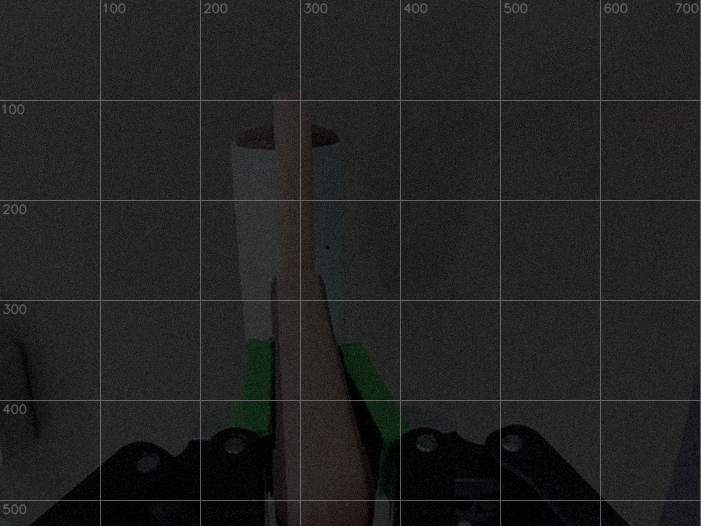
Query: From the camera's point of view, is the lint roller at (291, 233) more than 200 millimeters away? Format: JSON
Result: {"estimate": false}
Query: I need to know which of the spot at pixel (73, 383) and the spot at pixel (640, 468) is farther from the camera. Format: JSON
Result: {"estimate": "spot at pixel (73, 383)"}
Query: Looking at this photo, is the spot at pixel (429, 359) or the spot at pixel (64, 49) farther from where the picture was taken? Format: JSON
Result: {"estimate": "spot at pixel (64, 49)"}
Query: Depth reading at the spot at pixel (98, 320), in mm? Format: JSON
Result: {"estimate_mm": 395}
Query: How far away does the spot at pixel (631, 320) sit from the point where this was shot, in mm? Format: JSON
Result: {"estimate_mm": 279}
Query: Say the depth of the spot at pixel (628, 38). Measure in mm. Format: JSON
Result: {"estimate_mm": 257}
